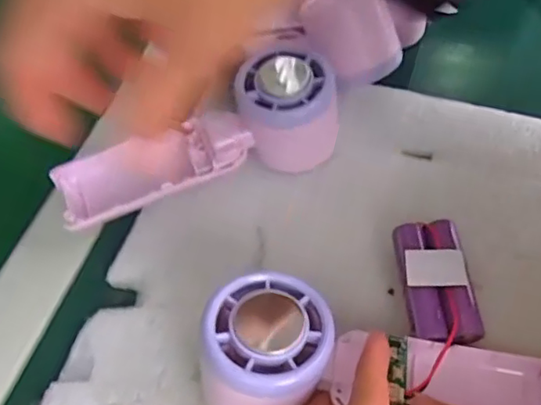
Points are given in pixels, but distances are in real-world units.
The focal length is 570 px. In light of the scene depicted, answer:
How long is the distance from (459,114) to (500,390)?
0.589 ft

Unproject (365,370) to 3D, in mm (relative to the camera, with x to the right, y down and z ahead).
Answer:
(39, 69, 230)

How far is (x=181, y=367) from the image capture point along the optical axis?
0.289 m

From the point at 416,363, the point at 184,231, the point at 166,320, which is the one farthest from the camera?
the point at 184,231

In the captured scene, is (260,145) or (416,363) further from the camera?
(260,145)

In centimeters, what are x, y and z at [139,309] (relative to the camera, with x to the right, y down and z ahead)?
(-6.7, 5.6, 30.9)

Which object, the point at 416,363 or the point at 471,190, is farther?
the point at 471,190

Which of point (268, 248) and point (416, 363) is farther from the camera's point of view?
point (268, 248)

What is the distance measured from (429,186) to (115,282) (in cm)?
18.8

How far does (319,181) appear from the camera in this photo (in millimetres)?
341

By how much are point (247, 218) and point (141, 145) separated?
7.3 centimetres

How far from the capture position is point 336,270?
318mm

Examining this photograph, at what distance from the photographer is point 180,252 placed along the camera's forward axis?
32.9 centimetres

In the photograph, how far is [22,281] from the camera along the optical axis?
0.336 m

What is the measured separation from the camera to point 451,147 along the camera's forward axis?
0.350 meters

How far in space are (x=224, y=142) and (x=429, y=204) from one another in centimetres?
12.4

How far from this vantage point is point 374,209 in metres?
0.331

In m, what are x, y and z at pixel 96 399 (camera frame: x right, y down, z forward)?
(-0.083, 0.096, 0.287)

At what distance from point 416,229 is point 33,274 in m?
0.214

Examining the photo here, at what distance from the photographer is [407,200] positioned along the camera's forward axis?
33.1 cm

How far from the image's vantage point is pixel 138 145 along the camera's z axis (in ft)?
1.108

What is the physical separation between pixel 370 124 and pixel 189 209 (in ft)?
0.405

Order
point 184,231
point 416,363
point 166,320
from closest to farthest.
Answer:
1. point 416,363
2. point 166,320
3. point 184,231
